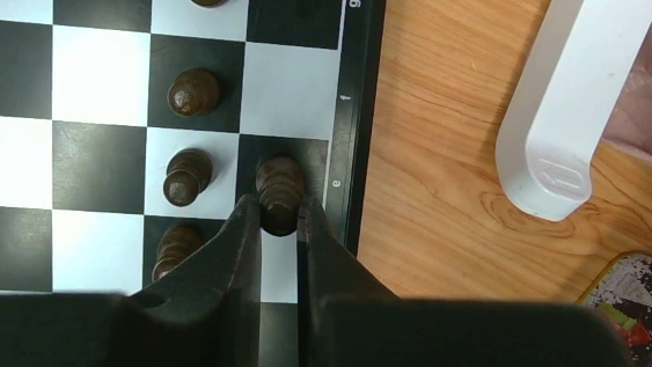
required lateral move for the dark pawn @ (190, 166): left
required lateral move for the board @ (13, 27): left
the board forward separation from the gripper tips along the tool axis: 5.1 centimeters
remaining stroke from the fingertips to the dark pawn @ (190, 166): 1.6 centimeters
